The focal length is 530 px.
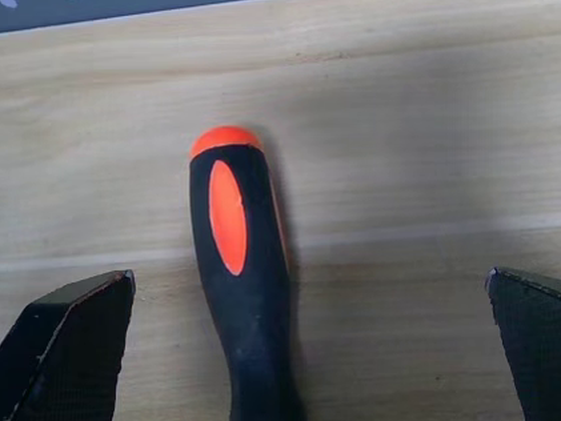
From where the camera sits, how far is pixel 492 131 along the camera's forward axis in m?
0.164

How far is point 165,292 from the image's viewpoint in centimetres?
15.5

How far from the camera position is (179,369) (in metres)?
0.144

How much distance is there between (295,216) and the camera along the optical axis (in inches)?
6.30

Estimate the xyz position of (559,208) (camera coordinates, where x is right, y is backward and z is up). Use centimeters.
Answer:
(7.9, -15.2, 0.0)

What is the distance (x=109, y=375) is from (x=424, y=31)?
0.496 feet

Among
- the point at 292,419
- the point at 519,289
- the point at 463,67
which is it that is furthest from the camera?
the point at 463,67

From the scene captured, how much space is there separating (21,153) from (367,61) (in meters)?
0.125

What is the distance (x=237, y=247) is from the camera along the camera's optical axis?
0.445 feet

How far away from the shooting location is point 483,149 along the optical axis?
162mm

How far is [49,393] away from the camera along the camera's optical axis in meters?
0.064

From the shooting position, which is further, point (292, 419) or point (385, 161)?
point (385, 161)

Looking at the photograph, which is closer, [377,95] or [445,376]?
[445,376]

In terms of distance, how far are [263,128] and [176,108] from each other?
0.033 m

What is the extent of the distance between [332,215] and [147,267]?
59mm

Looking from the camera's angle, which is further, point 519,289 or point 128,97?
point 128,97

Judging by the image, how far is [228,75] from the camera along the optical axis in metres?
0.187

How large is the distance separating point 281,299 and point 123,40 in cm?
12.3

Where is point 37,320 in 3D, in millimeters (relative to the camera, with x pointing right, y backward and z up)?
(-34, -71, -15)

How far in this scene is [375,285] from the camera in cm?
14.8

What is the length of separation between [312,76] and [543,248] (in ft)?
0.298

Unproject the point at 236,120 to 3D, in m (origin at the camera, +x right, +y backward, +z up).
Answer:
(-0.015, -0.178, 0.030)

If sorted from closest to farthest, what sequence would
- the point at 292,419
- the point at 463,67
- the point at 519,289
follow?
the point at 519,289 < the point at 292,419 < the point at 463,67
